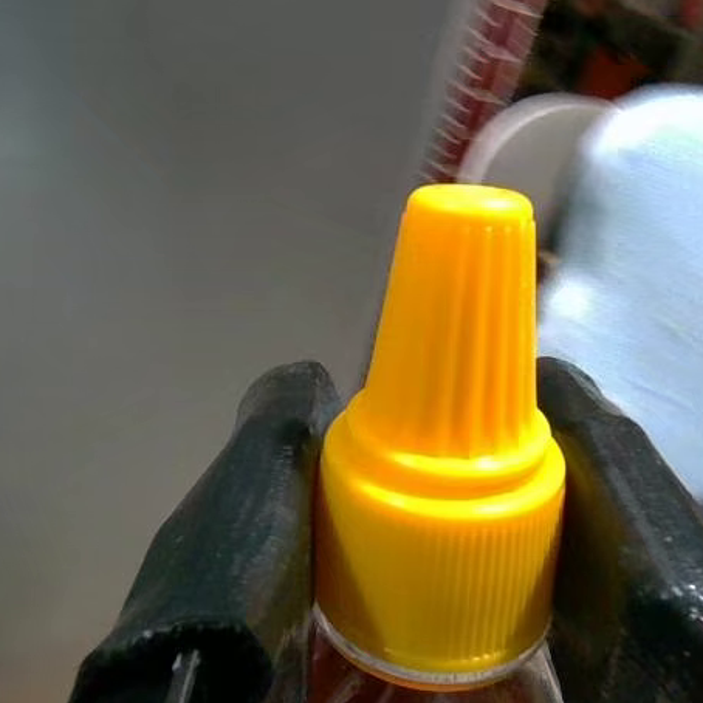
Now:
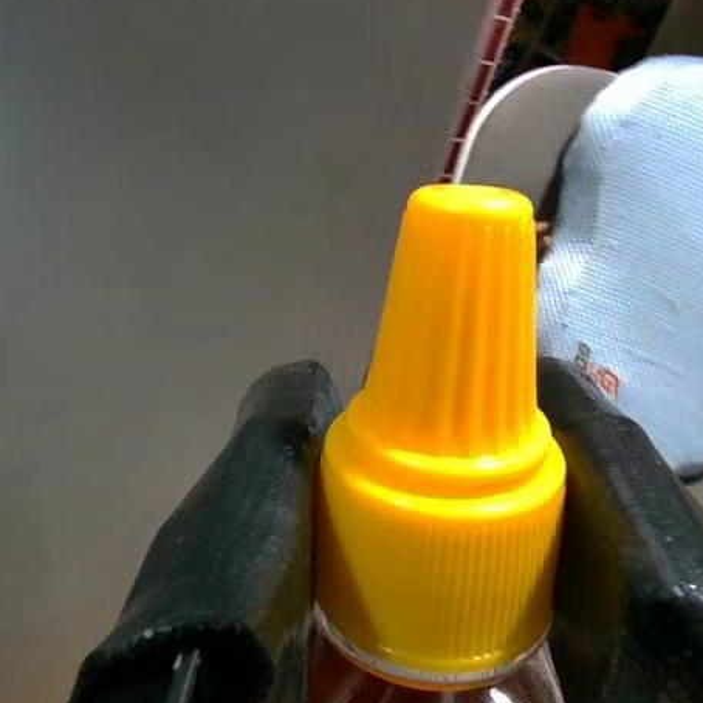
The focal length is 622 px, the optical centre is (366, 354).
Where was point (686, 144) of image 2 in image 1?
[691, 177]
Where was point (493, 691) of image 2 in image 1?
moved
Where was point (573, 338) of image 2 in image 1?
hidden
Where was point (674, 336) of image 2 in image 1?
[681, 369]
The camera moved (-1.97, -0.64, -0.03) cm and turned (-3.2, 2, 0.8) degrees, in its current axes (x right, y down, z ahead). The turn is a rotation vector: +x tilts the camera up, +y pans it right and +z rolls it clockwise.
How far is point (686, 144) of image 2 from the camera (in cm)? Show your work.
In image 1: (691, 177)
Lens distortion: small
Without the rotation = (691, 177) rotated by (3.2, -2, -0.8) degrees = (667, 138)
Disparity in x = 667 − 686 = -19 px
Pixels from centre = 667 − 366 = 301 px
Depth = (focal length × move right − pixels from centre × move ahead) ÷ disparity = (622 × (-1.97) − 301 × (-0.03)) ÷ (-19) = (-1225.34 − (-9.03)) ÷ (-19) = -1216.31 ÷ (-19) = 64.0 cm
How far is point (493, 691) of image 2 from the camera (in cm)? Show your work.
In image 1: it moved, so can't triangulate
Depth ≈ 7.2 cm
